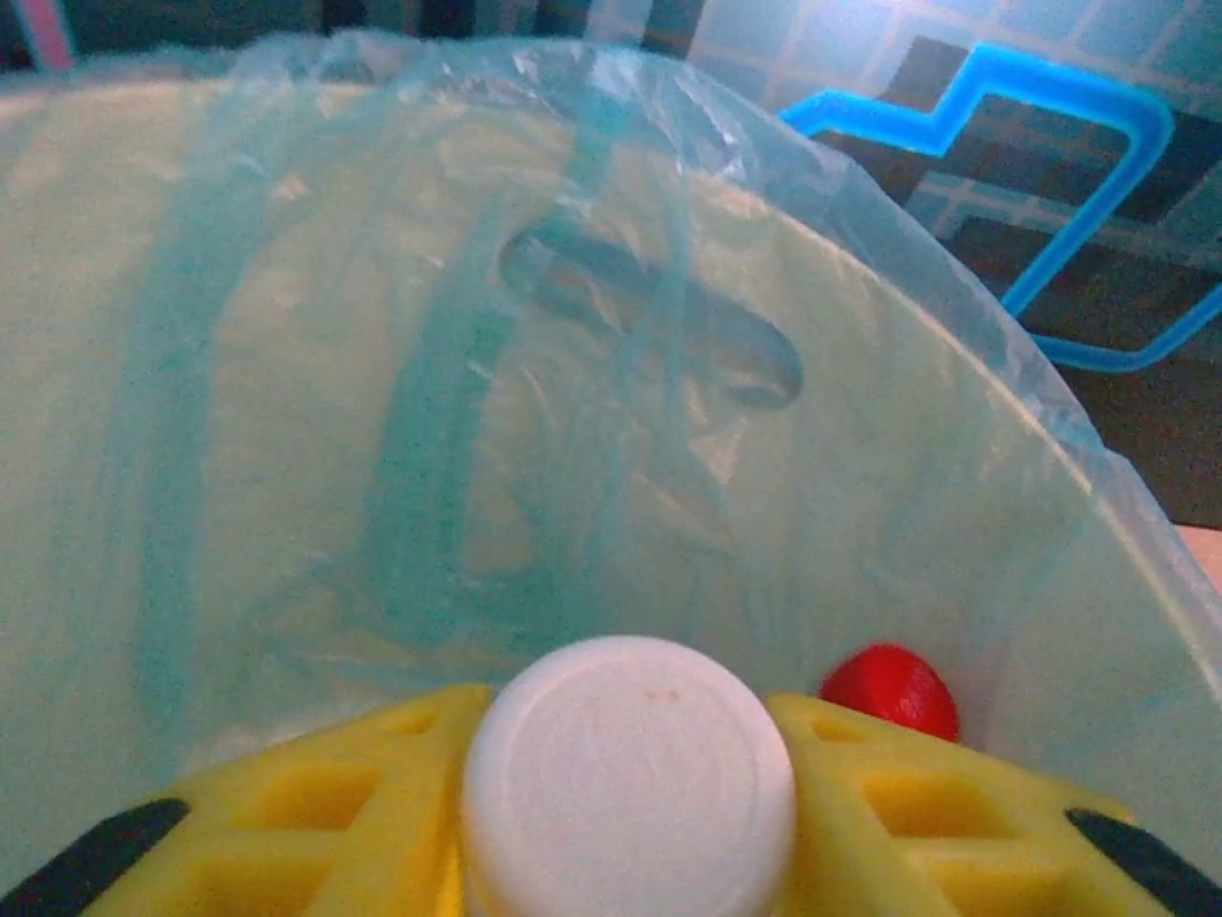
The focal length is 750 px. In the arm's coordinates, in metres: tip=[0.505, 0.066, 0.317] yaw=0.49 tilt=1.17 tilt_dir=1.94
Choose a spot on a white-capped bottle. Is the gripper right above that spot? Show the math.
White-capped bottle: at (631, 772)
Going straight down, the gripper lands at: (621, 730)
Gap right in the picture ≈ -0.005 m
Gap up in the picture ≈ -0.012 m
Picture right, in the arm's axes = (cos(yaw), sin(yaw)) = (cos(0.49), sin(0.49)) = (0.882, 0.471)
Picture up, in the arm's axes = (-sin(yaw), cos(yaw)) = (-0.471, 0.882)
Move = gap right * picture right + gap up * picture up = -0.005 * (0.882, 0.471) + (-0.012) * (-0.471, 0.882) = (0.001, -0.013) m
Target = tip + move = (0.505, 0.066) + (0.001, -0.013) = (0.506, 0.053) m
Length of the move = sqrt(0.001^2 + (-0.013)^2) = 0.013 m
Lined up (within 0.02 m)? 0.013 < 0.02, so yes
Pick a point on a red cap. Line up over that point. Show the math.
Red cap: at (890, 690)
Going straight down, the gripper lands at: (621, 730)
Gap right in the picture ≈ 0.086 m
Gap up in the picture ≈ 0.038 m
Picture right, in the arm's axes = (cos(yaw), sin(yaw)) = (cos(0.49), sin(0.49)) = (0.882, 0.471)
Picture up, in the arm's axes = (-sin(yaw), cos(yaw)) = (-0.471, 0.882)
Move = gap right * picture right + gap up * picture up = 0.086 * (0.882, 0.471) + 0.038 * (-0.471, 0.882) = (0.058, 0.074) m
Target = tip + move = (0.505, 0.066) + (0.058, 0.074) = (0.563, 0.140) m
Length of the move = sqrt(0.058^2 + 0.074^2) = 0.094 m
Lined up before moving (within 0.02 m)? 0.094 >= 0.02, so no
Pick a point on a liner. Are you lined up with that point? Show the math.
Liner: at (289, 383)
Going straight down, the gripper lands at: (621, 730)
Gap right in the picture ≈ -0.074 m
Gap up in the picture ≈ 0.108 m
Picture right, in the arm's axes = (cos(yaw), sin(yaw)) = (cos(0.49), sin(0.49)) = (0.882, 0.471)
Picture up, in the arm's axes = (-sin(yaw), cos(yaw)) = (-0.471, 0.882)
Move = gap right * picture right + gap up * picture up = -0.074 * (0.882, 0.471) + 0.108 * (-0.471, 0.882) = (-0.116, 0.060) m
Target = tip + move = (0.505, 0.066) + (-0.116, 0.060) = (0.389, 0.126) m
Length of the move = sqrt((-0.116)^2 + 0.060^2) = 0.131 m
Lined up (within 0.02 m)? 0.131 >= 0.02, so no
